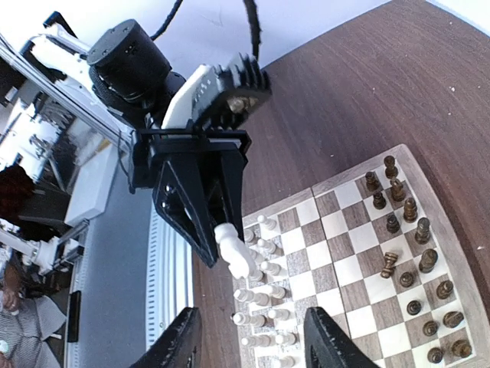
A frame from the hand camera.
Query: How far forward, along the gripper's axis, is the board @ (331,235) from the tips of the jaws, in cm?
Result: roughly 18.6 cm
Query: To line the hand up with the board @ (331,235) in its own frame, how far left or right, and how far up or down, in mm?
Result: 97 mm to the right; 92 mm down
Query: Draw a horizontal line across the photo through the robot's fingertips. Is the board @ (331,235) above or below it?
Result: above
